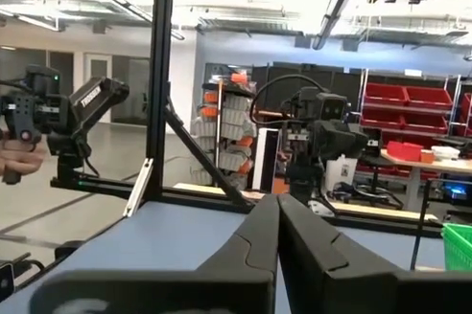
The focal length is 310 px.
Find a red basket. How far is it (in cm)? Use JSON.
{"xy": [426, 98], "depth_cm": 349.4}
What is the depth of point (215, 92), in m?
2.38
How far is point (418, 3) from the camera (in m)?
3.40
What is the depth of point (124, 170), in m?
3.18
